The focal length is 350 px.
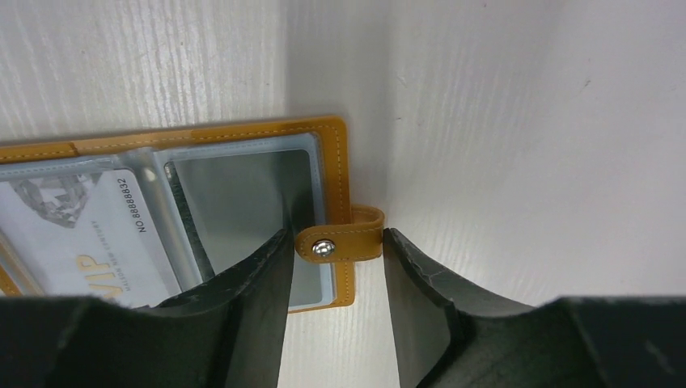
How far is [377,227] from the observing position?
0.144m

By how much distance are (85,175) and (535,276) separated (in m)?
0.224

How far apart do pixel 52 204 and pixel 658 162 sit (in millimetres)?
268

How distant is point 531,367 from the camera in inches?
1.62

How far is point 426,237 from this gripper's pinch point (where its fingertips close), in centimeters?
4.9

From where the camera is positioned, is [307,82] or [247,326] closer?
[247,326]

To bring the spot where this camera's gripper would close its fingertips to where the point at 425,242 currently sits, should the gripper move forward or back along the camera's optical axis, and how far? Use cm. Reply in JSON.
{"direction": "forward", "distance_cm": 2.5}

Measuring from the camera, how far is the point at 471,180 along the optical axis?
158 millimetres

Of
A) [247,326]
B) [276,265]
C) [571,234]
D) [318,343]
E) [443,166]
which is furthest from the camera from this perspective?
[318,343]

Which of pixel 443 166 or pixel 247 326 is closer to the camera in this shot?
pixel 247 326

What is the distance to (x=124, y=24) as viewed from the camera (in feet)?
0.372

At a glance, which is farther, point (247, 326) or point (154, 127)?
point (154, 127)

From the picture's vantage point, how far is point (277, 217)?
15.2 cm

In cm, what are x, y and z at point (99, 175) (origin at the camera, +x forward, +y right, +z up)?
(13.6, -9.5, 0.8)

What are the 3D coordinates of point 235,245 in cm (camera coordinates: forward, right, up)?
(15.7, -4.7, -2.3)

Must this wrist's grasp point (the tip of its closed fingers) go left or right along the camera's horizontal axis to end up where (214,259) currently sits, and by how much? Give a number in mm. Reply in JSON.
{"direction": "left", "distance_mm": 57}

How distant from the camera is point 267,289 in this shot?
9.7cm

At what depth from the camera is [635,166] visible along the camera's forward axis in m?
0.163

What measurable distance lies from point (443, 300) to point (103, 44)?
13.1 centimetres

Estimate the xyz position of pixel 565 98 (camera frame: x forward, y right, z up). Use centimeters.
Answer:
(14.2, 9.2, 4.0)

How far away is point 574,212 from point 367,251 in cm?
11.1

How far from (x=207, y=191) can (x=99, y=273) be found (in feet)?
0.233

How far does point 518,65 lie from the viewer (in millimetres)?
133

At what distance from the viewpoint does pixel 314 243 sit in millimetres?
142

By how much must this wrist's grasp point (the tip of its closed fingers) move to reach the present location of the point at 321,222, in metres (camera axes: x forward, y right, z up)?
(0.006, -0.007, 0.005)

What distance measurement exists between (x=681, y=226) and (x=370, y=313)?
0.174m

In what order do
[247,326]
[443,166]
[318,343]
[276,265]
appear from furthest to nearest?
1. [318,343]
2. [443,166]
3. [276,265]
4. [247,326]
